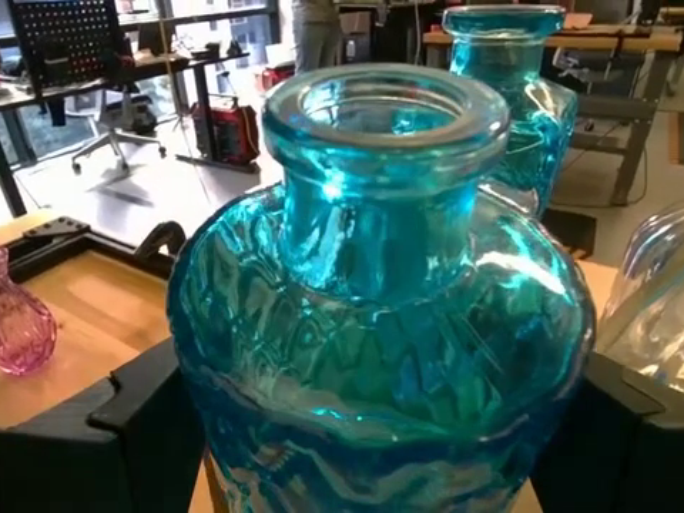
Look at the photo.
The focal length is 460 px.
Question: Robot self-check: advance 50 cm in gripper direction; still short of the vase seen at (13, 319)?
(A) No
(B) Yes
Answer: (A)

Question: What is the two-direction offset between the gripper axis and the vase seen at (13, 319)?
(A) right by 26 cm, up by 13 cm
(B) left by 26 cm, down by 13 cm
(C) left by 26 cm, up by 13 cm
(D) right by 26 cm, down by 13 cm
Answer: (B)

